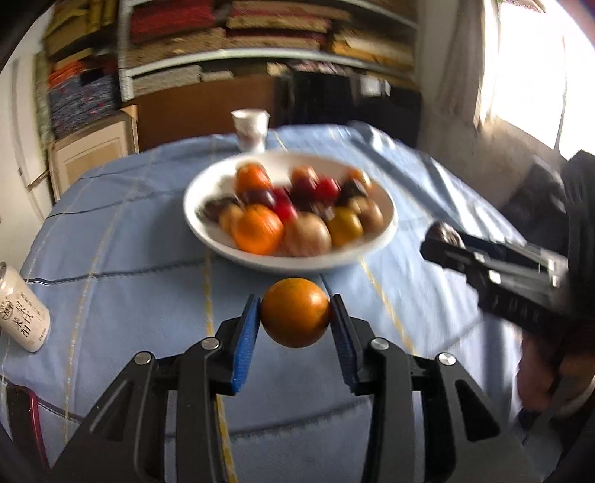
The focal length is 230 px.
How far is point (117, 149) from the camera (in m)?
0.870
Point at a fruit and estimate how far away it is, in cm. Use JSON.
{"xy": [294, 307], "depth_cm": 10.8}
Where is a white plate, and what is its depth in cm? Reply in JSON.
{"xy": [215, 181], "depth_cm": 30.3}
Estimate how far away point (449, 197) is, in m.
0.355
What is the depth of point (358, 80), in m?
1.058
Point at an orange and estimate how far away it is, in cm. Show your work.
Location: (251, 177)
Edges: (235, 180), (267, 175)
Apparent size = √((267 − 235)² + (180 − 175)²) = 32 px
Actual size ≈ 4.0 cm
Distance = focal length × actual size / apparent size = 230 × 4.0 / 32 = 28.8 cm
